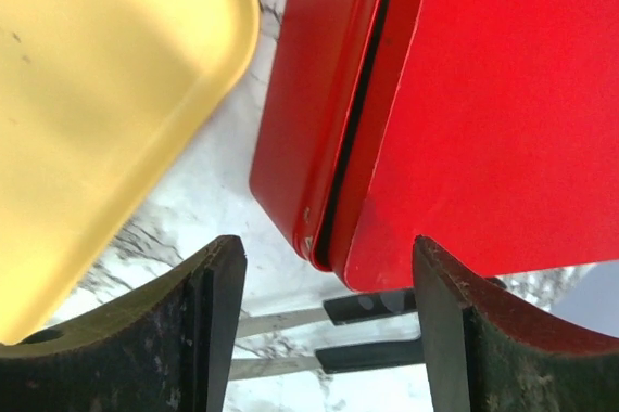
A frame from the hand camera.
Left/right direction to push the tray at pixel [71, 29] to the marble at pixel [307, 407]: right.
toward the marble at pixel [307, 407], the camera-relative depth direction for the tray at pixel [71, 29]: farther
The way the marble at pixel [307, 407] must go, vertically in the frame, to land at the tray at pixel [71, 29] is up.
